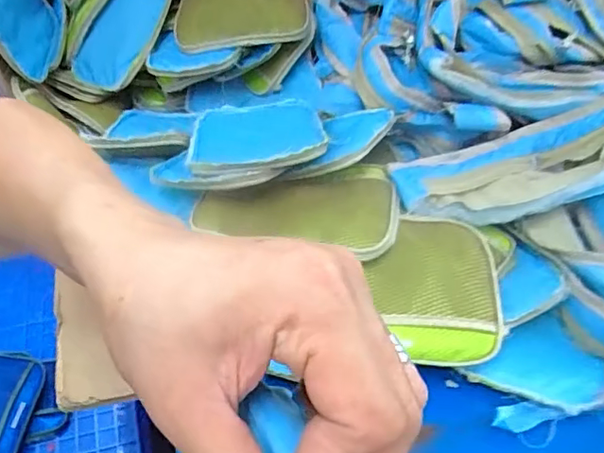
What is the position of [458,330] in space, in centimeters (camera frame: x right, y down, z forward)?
(12.5, 8.6, 47.6)

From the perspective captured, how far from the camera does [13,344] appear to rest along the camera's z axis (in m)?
0.89

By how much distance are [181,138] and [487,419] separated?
0.40 meters

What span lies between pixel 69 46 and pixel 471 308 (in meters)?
0.65

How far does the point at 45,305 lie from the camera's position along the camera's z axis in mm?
938

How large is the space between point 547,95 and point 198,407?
1.821 feet

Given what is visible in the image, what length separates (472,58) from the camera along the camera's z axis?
2.180ft

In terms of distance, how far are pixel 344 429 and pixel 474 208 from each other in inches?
16.41

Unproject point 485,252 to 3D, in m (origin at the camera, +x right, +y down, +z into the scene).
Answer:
(0.151, 0.023, 0.498)

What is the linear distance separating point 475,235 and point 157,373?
39.8cm

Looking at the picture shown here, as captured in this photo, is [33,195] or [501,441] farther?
[501,441]

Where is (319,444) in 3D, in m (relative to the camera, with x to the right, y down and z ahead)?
(0.004, 0.064, 0.162)

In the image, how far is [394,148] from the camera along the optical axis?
0.66m

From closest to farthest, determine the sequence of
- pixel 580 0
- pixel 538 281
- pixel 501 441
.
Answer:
pixel 501 441 → pixel 538 281 → pixel 580 0

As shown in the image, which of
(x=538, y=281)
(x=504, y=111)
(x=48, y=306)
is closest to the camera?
(x=538, y=281)

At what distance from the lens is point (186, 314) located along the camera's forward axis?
6.70 inches

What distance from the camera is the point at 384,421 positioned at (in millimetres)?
155

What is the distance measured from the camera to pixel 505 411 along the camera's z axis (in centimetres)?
46.4

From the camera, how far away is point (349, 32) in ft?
2.43

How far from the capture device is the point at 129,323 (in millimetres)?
179

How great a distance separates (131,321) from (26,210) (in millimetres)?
111

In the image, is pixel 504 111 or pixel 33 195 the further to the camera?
pixel 504 111

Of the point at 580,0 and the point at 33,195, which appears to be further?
the point at 580,0
